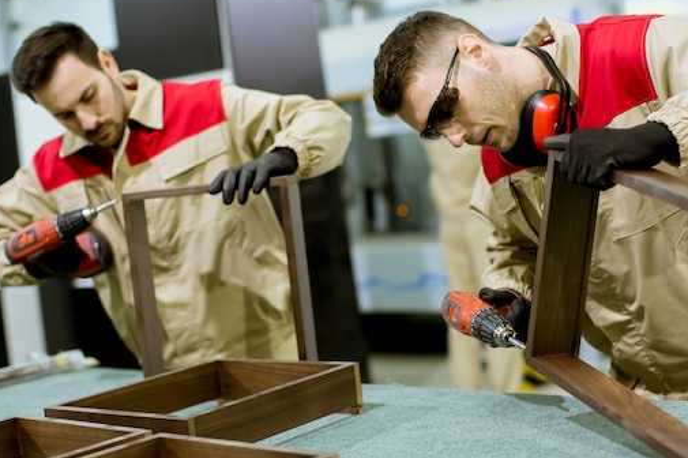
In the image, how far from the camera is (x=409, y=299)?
212 inches

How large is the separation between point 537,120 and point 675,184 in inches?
17.8

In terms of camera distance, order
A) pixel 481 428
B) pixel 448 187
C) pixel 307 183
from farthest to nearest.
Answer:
pixel 448 187 → pixel 307 183 → pixel 481 428

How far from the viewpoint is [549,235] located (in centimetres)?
153

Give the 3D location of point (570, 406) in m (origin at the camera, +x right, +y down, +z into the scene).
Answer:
(0.41, 0.32, 1.61)

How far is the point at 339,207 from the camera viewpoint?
3.07 meters

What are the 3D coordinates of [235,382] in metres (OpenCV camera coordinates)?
(-0.25, 0.35, 2.01)

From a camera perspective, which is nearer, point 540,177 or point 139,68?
point 540,177

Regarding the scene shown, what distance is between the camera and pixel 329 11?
5.83 metres

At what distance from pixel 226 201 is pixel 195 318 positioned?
580 mm

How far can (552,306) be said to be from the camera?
5.24 ft

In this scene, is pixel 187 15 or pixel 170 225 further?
pixel 187 15

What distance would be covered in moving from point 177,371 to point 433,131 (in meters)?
0.77

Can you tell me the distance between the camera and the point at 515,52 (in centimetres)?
174

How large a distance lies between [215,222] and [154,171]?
0.22m

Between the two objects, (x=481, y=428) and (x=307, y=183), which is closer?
(x=481, y=428)

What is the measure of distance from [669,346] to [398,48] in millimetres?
796

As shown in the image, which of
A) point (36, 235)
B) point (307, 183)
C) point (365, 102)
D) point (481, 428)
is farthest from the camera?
point (365, 102)

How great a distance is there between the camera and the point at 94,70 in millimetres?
2411

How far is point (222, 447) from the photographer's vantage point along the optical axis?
131cm

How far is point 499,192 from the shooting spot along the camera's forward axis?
6.13 feet

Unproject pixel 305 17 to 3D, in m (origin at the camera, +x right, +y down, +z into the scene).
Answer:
(-0.13, -0.70, 2.96)

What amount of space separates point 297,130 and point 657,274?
96 cm
